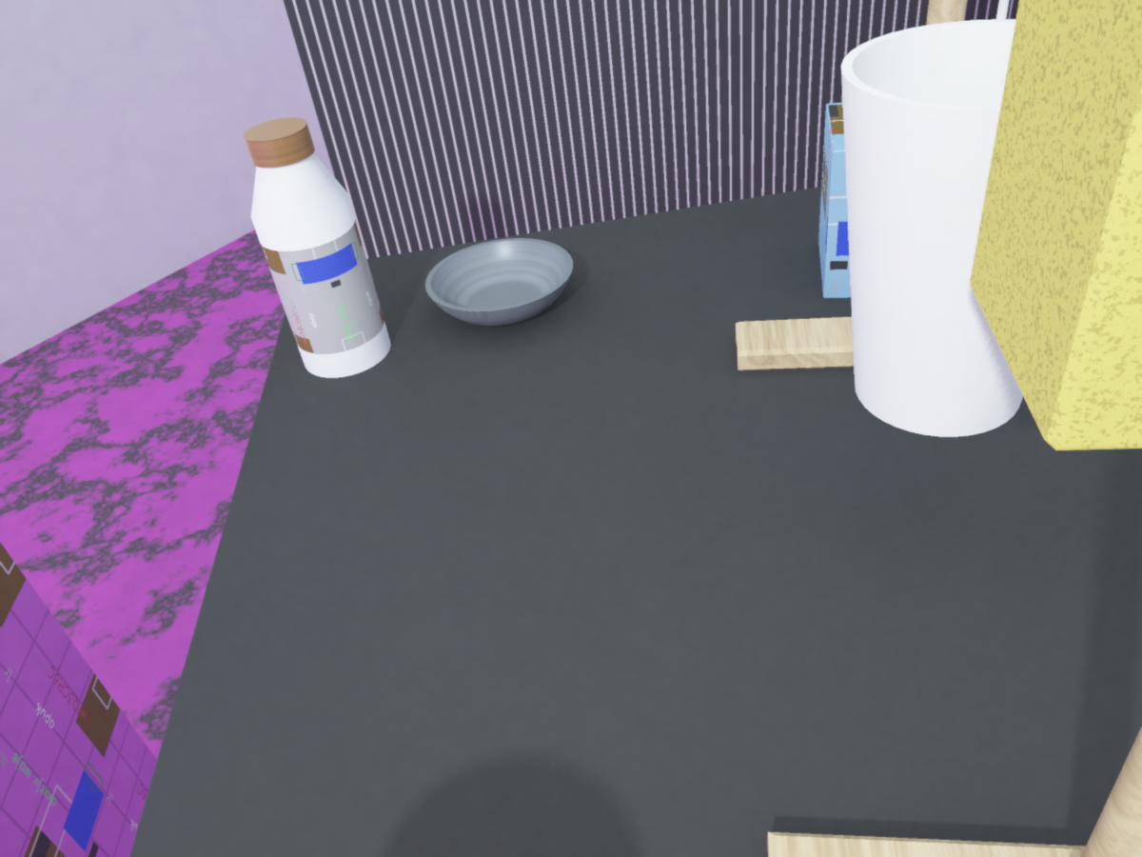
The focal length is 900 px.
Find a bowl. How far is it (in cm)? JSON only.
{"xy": [500, 280], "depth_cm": 53.5}
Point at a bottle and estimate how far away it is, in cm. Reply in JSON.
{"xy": [314, 252], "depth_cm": 43.8}
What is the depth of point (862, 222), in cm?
27.4
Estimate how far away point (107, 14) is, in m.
2.300
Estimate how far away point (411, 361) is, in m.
0.485
